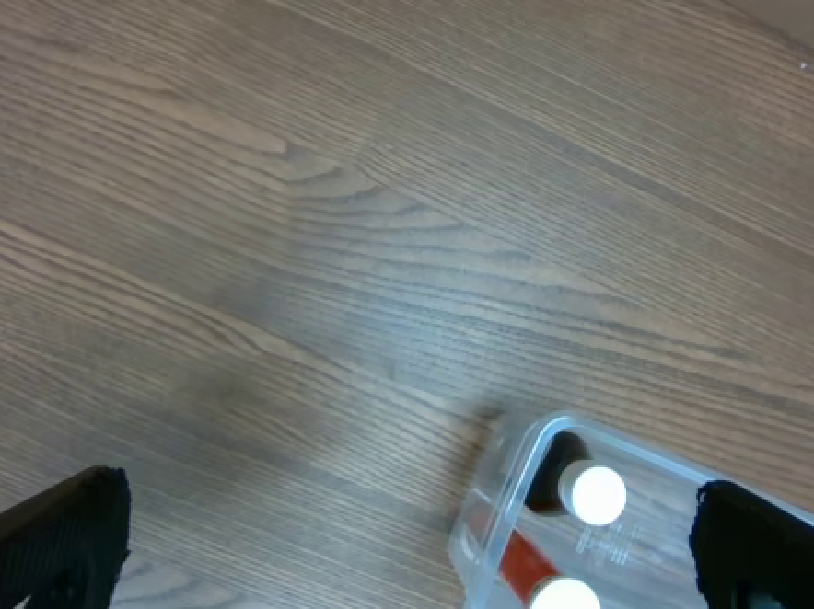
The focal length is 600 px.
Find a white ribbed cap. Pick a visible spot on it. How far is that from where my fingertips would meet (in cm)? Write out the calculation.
Where the fingertips would meet: pixel (404, 502), depth ≈ 9.5 cm
White ribbed cap: pixel (593, 492), depth ≈ 30.6 cm
Ahead = object depth − fingertip depth = 30.6 − 9.5 = 21.1 cm
Right of the fingertips ≈ 9.5 cm
Down from the fingertips ≈ 7.0 cm
Straight-line distance = √(ahead² + right² + down²) = √(21.1² + 9.5² + 7.0²) = 24.2 cm
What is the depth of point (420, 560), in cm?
40.2
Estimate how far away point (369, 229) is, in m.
0.412
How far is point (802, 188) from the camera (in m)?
0.475
